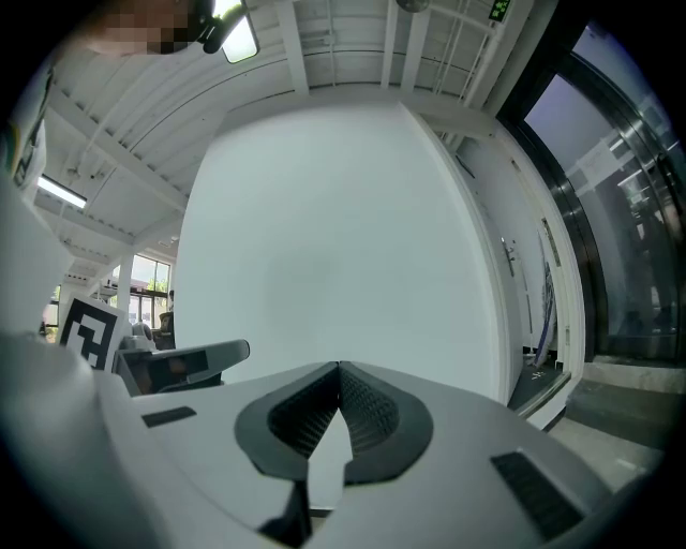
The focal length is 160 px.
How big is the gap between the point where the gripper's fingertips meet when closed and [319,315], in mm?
460

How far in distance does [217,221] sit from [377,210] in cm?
75.2

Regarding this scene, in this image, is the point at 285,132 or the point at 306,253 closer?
the point at 306,253

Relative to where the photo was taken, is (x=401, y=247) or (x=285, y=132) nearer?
(x=401, y=247)

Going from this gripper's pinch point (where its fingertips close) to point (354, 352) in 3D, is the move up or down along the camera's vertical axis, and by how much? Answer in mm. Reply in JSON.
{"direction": "down", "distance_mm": 205}

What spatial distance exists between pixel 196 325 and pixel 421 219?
1.078m

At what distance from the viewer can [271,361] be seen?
0.531 meters

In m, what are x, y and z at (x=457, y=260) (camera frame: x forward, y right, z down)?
(0.563, 0.457, -0.068)

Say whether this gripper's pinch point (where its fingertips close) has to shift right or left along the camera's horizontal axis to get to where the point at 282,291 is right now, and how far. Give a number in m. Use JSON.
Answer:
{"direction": "left", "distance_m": 0.214}

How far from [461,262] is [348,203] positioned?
515 millimetres

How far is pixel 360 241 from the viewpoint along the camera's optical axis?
0.595 meters

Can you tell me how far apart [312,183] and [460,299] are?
78.1 cm

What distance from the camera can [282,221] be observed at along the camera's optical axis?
2.068ft

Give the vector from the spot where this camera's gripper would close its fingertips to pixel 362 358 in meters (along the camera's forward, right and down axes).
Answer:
(0.413, 0.078, 0.228)

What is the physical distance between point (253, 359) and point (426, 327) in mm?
653

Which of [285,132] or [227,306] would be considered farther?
[285,132]

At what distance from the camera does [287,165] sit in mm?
691

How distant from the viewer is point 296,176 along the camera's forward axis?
2.211 ft

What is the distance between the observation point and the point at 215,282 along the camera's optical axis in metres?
0.594

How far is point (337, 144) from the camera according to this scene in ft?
2.310

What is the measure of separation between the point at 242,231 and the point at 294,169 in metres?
0.380

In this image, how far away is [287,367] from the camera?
0.526 meters

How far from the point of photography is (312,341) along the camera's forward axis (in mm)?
539

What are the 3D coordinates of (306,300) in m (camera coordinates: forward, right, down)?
(0.565, -0.129, 0.085)

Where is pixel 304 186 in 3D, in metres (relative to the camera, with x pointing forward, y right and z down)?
(0.659, -0.167, -0.408)
